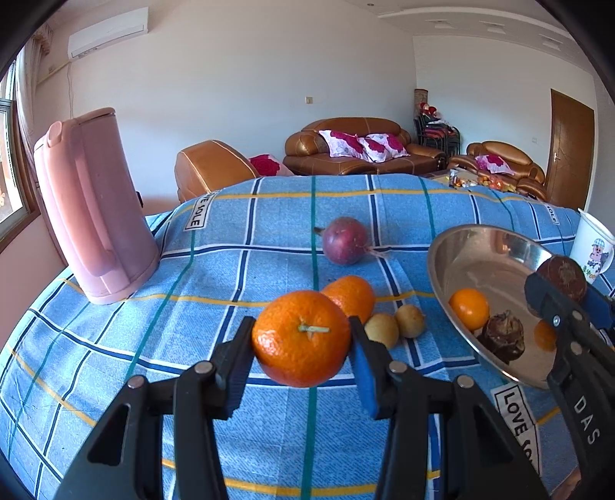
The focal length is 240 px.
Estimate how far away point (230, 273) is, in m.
0.253
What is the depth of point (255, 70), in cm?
179.5
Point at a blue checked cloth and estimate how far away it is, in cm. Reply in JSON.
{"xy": [182, 301], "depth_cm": 21.8}
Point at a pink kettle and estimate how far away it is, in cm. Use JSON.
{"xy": [105, 238], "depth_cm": 19.2}
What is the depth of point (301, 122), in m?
2.368
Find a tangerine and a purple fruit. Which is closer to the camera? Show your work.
Tangerine: at (302, 334), depth ~ 9.1 cm
Purple fruit: at (344, 237), depth ~ 22.9 cm
Depths: 9.1 < 22.9
Closer: tangerine
